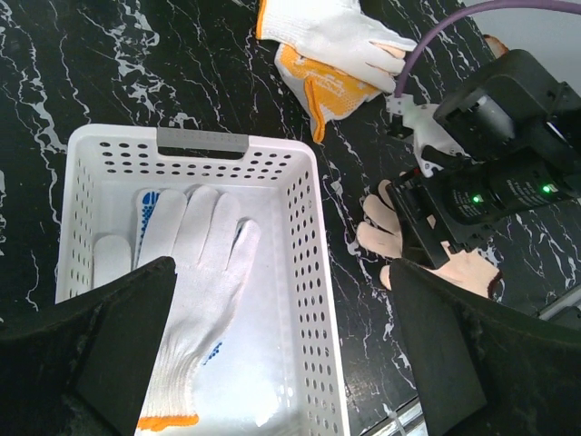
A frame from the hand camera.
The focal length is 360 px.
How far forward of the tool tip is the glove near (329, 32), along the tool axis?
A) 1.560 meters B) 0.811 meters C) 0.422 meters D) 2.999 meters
C
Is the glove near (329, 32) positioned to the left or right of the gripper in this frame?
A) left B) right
B
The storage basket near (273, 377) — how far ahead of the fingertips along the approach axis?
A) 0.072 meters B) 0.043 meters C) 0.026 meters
C
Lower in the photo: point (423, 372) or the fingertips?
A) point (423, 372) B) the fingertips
A
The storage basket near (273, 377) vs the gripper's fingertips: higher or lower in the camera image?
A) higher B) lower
B
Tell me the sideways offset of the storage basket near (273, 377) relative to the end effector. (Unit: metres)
left 0.009 meters
